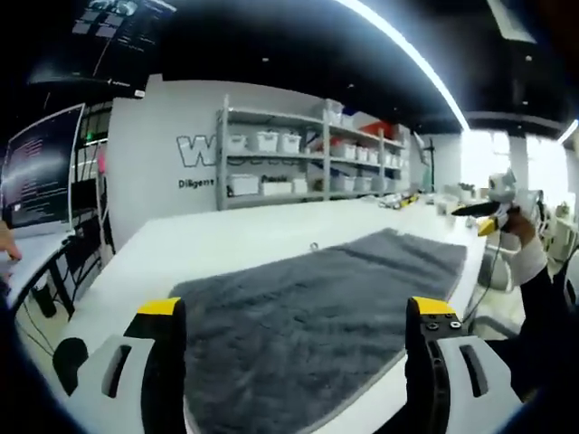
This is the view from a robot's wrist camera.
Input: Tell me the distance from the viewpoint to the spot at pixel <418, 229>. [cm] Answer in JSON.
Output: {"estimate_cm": 67.6}
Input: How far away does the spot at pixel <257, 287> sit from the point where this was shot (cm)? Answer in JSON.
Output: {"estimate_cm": 31.9}
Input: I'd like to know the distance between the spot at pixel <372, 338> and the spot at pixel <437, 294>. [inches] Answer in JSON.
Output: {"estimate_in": 6.6}
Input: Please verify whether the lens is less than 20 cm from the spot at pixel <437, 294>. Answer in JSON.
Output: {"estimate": false}
